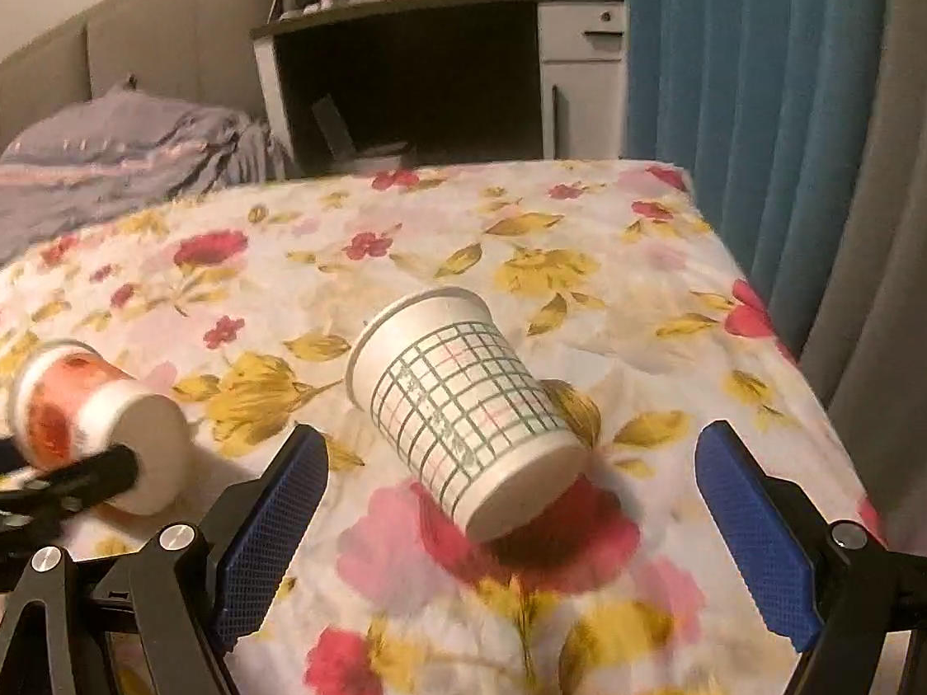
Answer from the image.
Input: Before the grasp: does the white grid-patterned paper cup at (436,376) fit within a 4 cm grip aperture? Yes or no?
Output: No
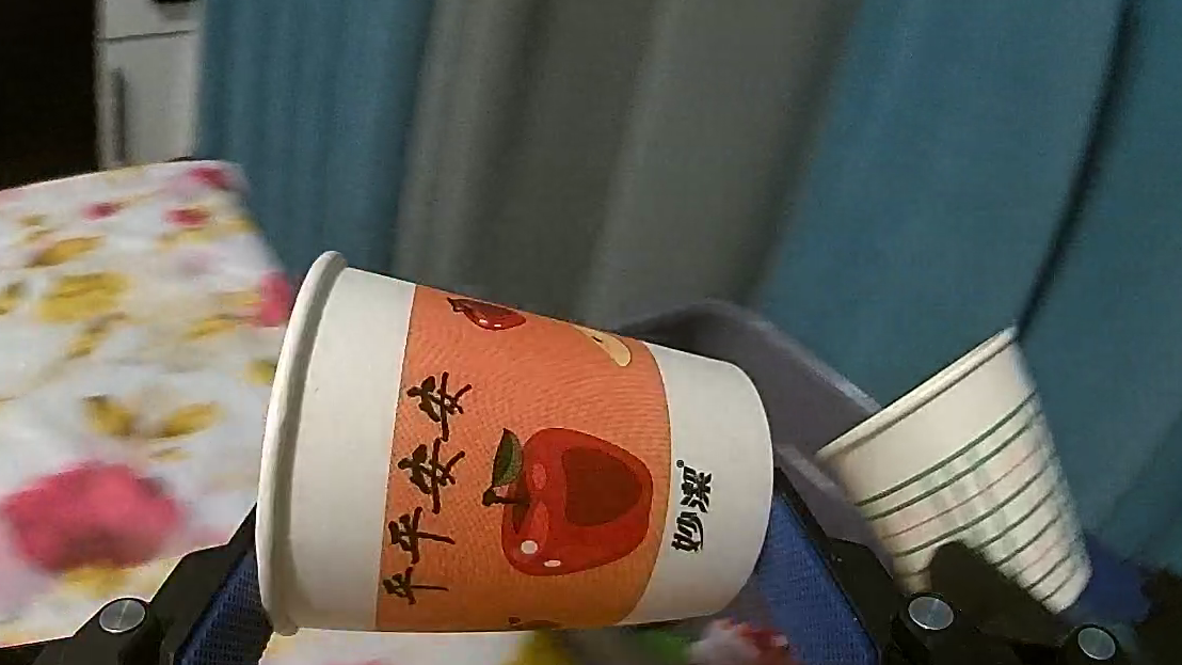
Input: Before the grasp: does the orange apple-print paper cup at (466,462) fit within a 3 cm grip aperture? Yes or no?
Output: No
